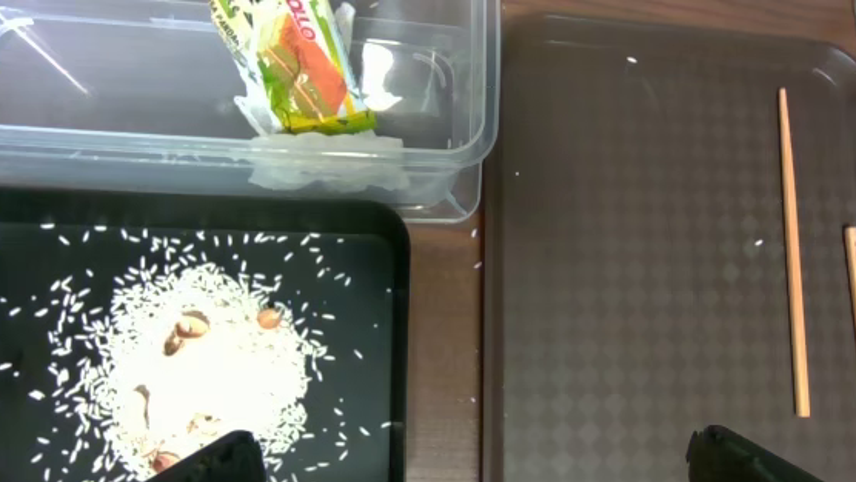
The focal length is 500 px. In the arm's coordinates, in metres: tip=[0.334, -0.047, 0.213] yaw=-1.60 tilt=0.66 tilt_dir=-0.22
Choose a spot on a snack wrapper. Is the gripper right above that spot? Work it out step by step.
Snack wrapper: at (293, 62)
Going straight down, the gripper lands at: (418, 398)
Gap right in the image ≈ -0.073 m
Gap up in the image ≈ 0.174 m
Image right, in the arm's axes = (cos(yaw), sin(yaw)) = (cos(-1.60), sin(-1.60)) = (-0.029, -1.000)
Image up, in the arm's axes = (-sin(yaw), cos(yaw)) = (1.000, -0.029)
Move = gap right × image right + gap up × image up = -0.073 × (-0.029, -1.000) + 0.174 × (1.000, -0.029) = (0.176, 0.068) m
New position = tip + move = (0.334, -0.047) + (0.176, 0.068) = (0.510, 0.021) m
Distance to move = √(0.176² + 0.068²) = 0.189 m
Lined up (within 0.02 m)? 0.189 ≥ 0.02, so no
